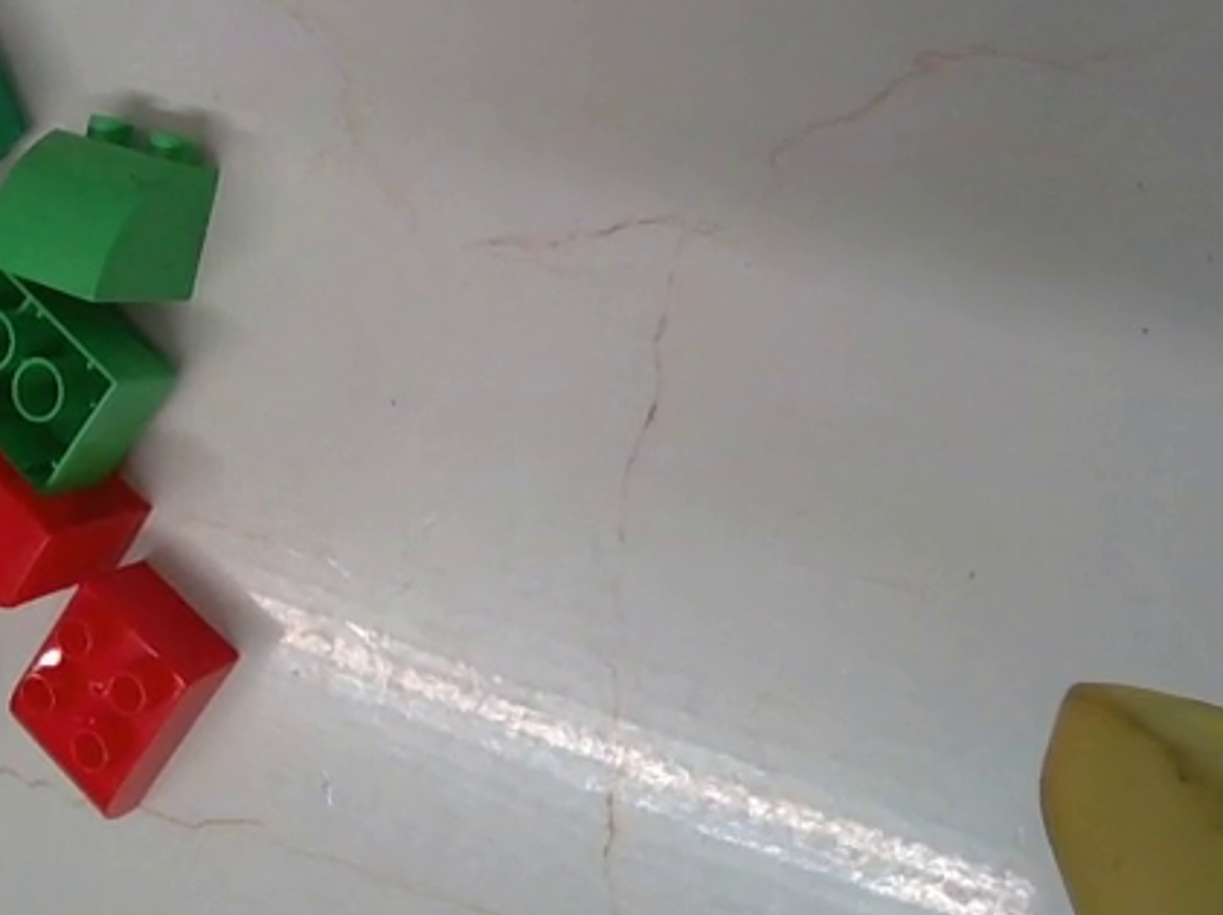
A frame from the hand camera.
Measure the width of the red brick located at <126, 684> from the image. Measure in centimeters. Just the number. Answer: 3.4
